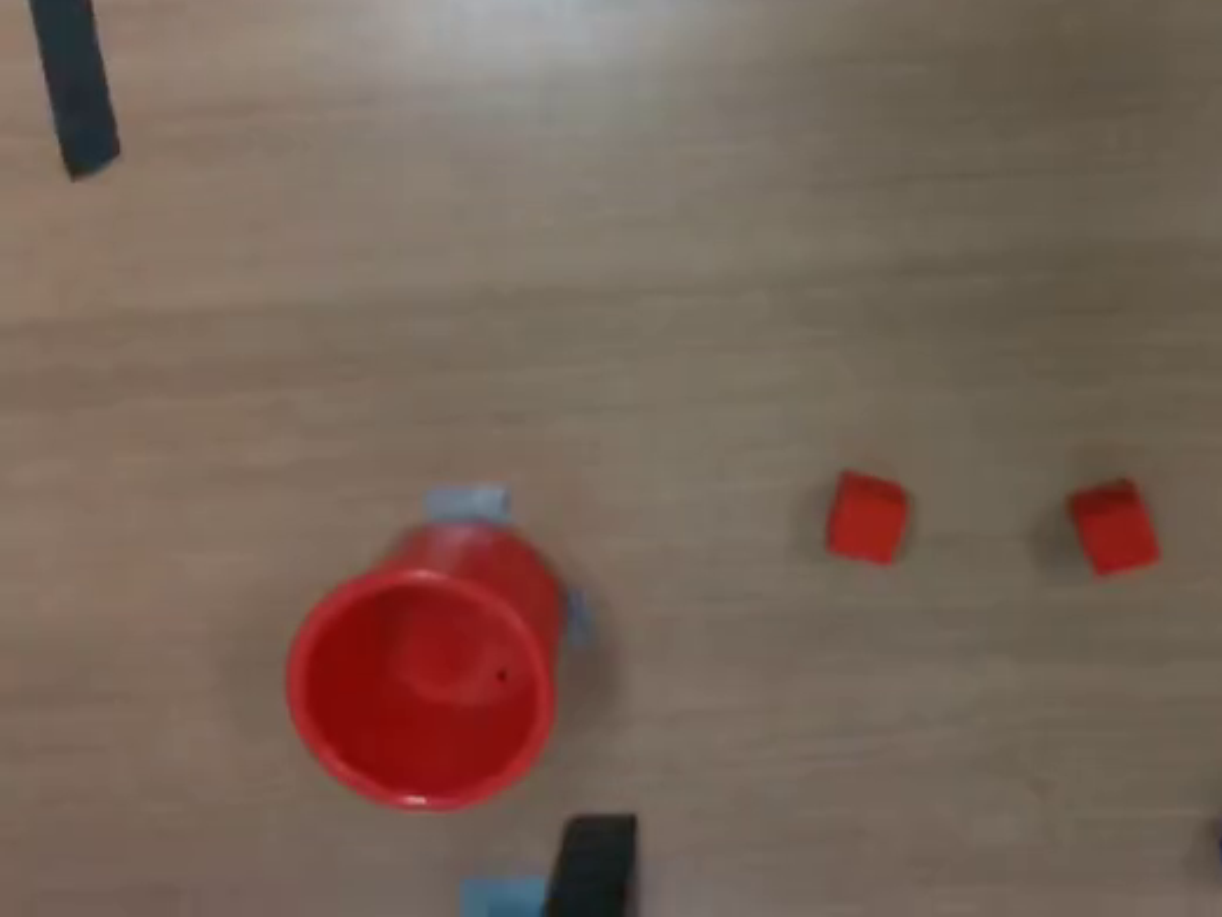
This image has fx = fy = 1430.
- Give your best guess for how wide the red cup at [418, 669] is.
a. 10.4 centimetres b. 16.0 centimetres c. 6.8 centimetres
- a. 10.4 centimetres
